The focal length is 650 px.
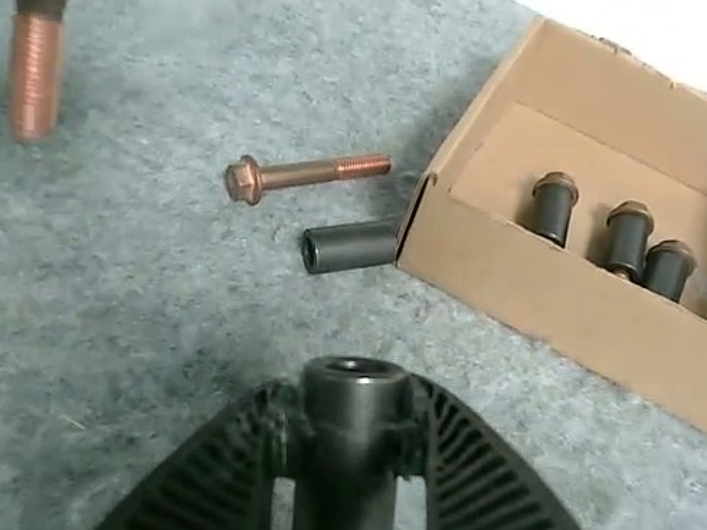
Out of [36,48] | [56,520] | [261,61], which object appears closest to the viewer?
[36,48]

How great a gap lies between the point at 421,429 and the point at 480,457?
1.4 centimetres

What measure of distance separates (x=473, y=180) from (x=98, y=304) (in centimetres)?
17.3

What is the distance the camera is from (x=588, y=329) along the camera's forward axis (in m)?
0.236

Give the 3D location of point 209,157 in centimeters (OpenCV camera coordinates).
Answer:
(-6.1, -4.6, 28.1)

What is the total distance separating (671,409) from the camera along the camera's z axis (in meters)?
0.243

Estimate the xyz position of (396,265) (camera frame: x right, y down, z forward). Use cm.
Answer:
(1.8, 0.0, 26.4)

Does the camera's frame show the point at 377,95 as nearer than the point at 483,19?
Yes

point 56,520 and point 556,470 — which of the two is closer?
point 56,520

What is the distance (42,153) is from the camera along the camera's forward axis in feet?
0.859

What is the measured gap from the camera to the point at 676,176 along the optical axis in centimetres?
34.1

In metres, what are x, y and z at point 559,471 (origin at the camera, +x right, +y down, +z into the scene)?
(0.070, 0.070, 0.217)

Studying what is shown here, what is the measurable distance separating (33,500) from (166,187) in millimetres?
129

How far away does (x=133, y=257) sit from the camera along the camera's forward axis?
23.9 cm

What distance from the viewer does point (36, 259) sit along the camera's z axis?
231mm

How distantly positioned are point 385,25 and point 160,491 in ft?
1.125

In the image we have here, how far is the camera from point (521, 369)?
0.244m

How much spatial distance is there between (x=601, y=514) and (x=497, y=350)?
0.067m

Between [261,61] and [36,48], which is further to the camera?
[261,61]

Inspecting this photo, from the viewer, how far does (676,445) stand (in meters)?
0.236

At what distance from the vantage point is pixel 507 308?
0.250 metres

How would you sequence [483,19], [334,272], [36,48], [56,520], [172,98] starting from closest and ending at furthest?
[36,48]
[56,520]
[334,272]
[172,98]
[483,19]

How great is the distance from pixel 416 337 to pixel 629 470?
88mm
